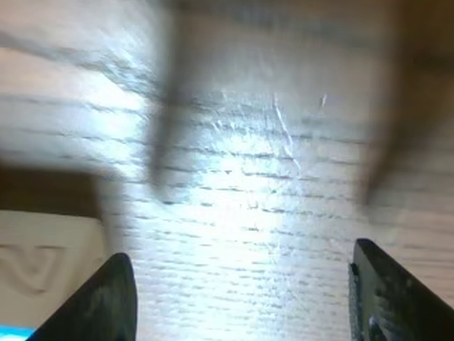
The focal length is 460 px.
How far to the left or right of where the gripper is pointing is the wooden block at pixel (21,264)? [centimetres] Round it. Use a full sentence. The lateral offset of the wooden block at pixel (21,264) from the gripper fingertips is 5 centimetres to the left.
